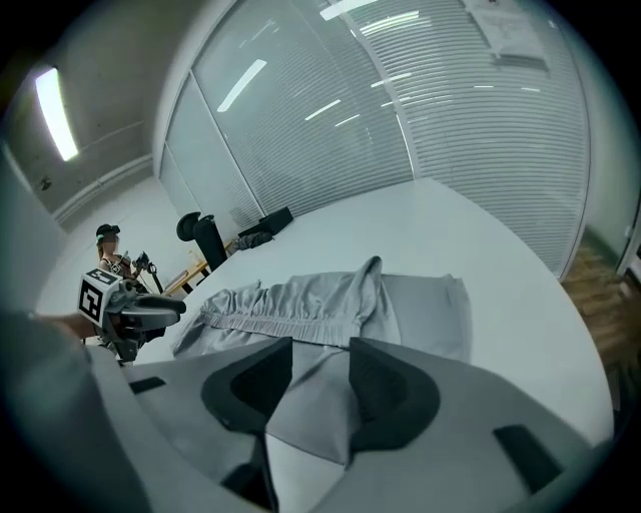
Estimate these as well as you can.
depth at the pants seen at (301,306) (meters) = 0.19
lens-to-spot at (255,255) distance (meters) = 0.54
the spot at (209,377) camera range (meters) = 0.05
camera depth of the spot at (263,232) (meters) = 0.65
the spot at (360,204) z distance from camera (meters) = 0.53
